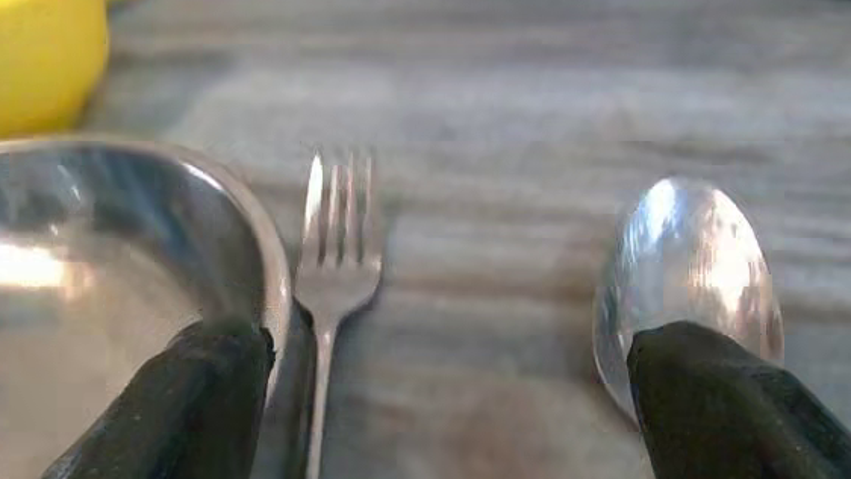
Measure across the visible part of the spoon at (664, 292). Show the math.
Real span: about 4.1 cm
Edges: (593, 321), (761, 255)
Span in the image = sqrt((761 - 593)^2 + (321 - 255)^2) = 180 px
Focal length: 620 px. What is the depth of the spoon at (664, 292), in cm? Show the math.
Depth = focal length * real span / span in the image = 620 * 4.1 / 180 = 14.1 cm
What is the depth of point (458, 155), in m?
0.205
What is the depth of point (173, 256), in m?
0.160
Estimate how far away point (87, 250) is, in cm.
16.6
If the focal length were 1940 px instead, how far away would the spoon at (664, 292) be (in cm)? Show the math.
Depth = focal length * real span / span in the image = 1940 * 4.1 / 180 = 44.2 cm
